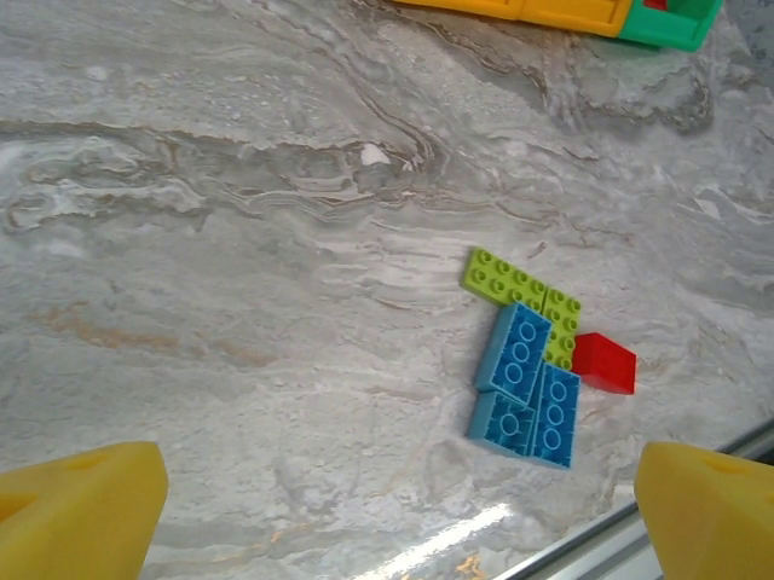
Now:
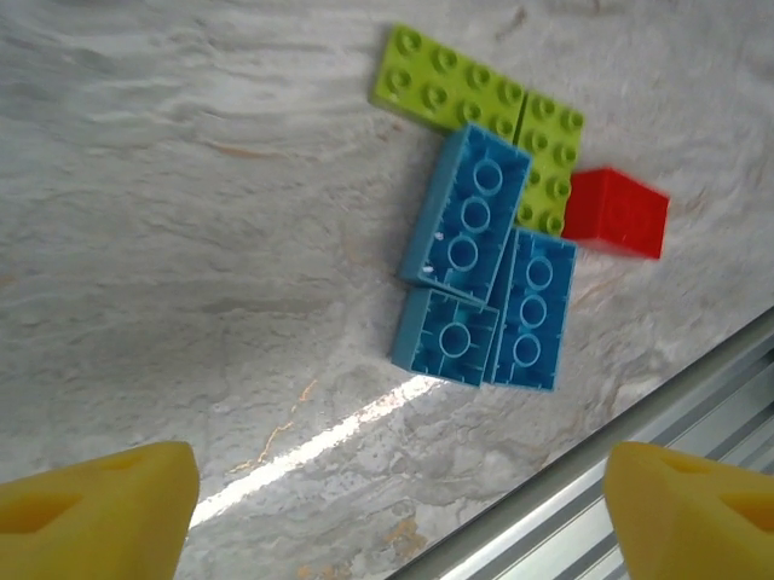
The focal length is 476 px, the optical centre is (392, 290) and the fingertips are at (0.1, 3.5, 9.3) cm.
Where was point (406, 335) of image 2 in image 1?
[478, 422]
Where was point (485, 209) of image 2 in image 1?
[526, 349]
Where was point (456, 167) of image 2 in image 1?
[510, 324]
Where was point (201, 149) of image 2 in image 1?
[373, 302]
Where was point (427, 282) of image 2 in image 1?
[494, 387]
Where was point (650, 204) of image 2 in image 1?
[624, 357]
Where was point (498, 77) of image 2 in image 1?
[531, 278]
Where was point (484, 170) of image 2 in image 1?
[525, 328]
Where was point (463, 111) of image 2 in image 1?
[512, 295]
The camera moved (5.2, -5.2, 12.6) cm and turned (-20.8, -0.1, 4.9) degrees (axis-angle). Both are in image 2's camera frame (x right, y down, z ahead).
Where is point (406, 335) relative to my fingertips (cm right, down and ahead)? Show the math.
Same point in image 1: (478, 422)
Lens distortion: small
Corrected for the turn = (478, 422) rotated by (20.8, 0.1, -4.9) degrees = (480, 238)
Parallax in y = 238 - 335 = -97 px
Pixels from centre = 238 - 290 = -52 px
Depth = (focal length * move down - pixels from centre * move ahead) / parallax = (476 * (-5.2) - (-52) * 12.6) / (-97) = (-2475.2 - (-655.2)) / (-97) = -1820 / (-97) = 18.8 cm
Right of the camera = (x - centre x) * depth / focal length = (406 - 392) * 18.8 / 476 = 0.6 cm
Down from the camera = (y - centre y) * depth / focal length = (335 - 290) * 18.8 / 476 = 1.8 cm
Offset = (right, down, depth) - fingertips = (0.6, 1.8, 18.8) - (0.1, 3.5, 9.3) = (0.5, -1.7, 9.5) cm
Is that point where the fingertips would close? no
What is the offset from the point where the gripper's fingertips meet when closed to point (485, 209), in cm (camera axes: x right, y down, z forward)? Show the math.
Same point in image 1: (526, 349)
Lens distortion: small
Corrected for the turn = (526, 349) rotated by (20.8, 0.1, -4.9) degrees = (527, 162)
Parallax in y = 162 - 209 = -47 px
Pixels from centre = 162 - 290 = -128 px
Depth = (focal length * move down - pixels from centre * move ahead) / parallax = (476 * (-5.2) - (-128) * 12.6) / (-47) = (-2475.2 - (-1612.8)) / (-47) = -862.4 / (-47) = 18.3 cm
Right of the camera = (x - centre x) * depth / focal length = (485 - 392) * 18.3 / 476 = 3.6 cm
Down from the camera = (y - centre y) * depth / focal length = (209 - 290) * 18.3 / 476 = -3.1 cm
Offset = (right, down, depth) - fingertips = (3.6, -3.1, 18.3) - (0.1, 3.5, 9.3) = (3.5, -6.6, 9.0) cm
Is that point where the fingertips would close? no
